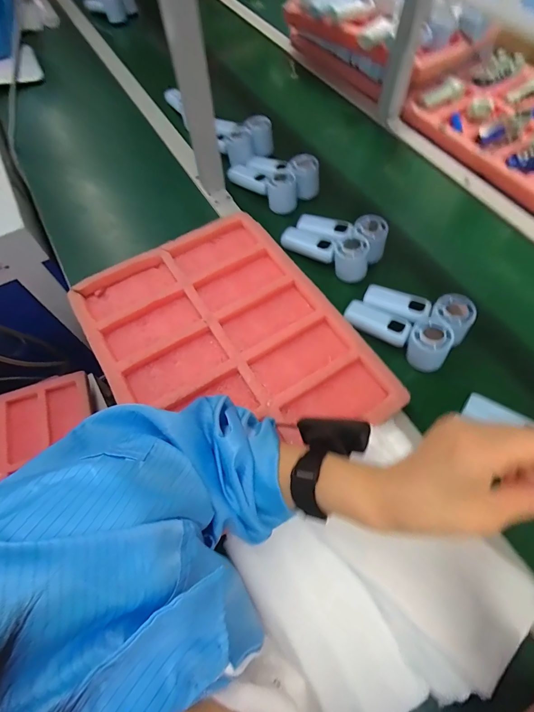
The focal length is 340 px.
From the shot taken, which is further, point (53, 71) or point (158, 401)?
point (53, 71)

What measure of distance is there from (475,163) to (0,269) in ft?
3.021

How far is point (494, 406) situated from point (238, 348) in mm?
349

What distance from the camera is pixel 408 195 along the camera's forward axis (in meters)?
0.671

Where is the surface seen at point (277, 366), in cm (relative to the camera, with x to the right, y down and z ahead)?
(1.5, 1.5, 49.1)

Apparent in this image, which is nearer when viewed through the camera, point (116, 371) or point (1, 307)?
point (116, 371)

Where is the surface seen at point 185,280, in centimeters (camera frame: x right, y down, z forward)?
(-13.0, -12.0, 54.0)

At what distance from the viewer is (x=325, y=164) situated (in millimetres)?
736

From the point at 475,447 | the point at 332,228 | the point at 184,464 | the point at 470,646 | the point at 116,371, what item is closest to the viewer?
the point at 475,447

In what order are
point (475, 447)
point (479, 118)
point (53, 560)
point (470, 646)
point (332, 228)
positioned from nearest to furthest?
point (53, 560), point (475, 447), point (470, 646), point (332, 228), point (479, 118)

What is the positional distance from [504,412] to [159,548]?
0.437 metres

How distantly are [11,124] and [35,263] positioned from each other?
0.286 metres

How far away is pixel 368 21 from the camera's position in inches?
28.41

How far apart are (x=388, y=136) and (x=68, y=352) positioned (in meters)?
0.909

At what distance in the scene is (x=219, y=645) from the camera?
0.204m

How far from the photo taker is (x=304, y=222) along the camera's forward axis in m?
0.599

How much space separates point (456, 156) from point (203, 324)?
0.598 m

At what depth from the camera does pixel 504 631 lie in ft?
1.108

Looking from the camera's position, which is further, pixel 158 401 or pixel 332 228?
pixel 332 228

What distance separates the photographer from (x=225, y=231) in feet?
1.927

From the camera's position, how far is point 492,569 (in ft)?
1.157

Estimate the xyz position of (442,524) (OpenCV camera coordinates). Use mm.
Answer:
(115, 111, 224)

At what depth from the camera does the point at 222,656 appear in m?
0.204
